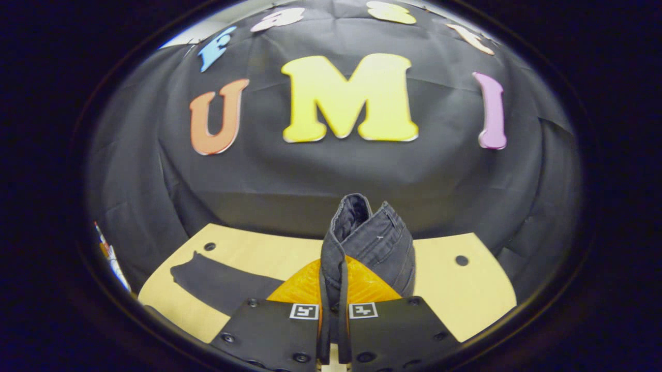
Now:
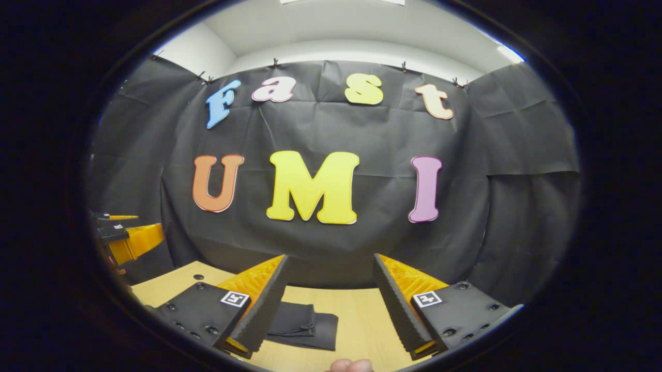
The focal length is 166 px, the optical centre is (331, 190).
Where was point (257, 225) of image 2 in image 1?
[274, 156]
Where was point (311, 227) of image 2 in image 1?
[351, 149]
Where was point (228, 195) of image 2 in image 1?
[232, 126]
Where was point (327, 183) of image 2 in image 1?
[370, 86]
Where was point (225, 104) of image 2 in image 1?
[220, 46]
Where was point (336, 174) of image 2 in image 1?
[381, 75]
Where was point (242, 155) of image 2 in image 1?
[245, 78]
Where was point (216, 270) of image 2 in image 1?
[232, 232]
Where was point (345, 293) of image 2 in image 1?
hidden
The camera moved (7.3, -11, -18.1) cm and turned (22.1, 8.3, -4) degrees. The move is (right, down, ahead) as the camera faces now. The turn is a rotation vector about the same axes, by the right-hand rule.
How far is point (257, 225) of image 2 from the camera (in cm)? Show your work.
Match in image 1: (274, 156)
Lens distortion: too large to triangulate
Depth by eye ≈ 61.5 cm
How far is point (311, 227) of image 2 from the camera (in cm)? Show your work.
Match in image 1: (351, 149)
Lens distortion: too large to triangulate
Depth by eye ≈ 61.0 cm
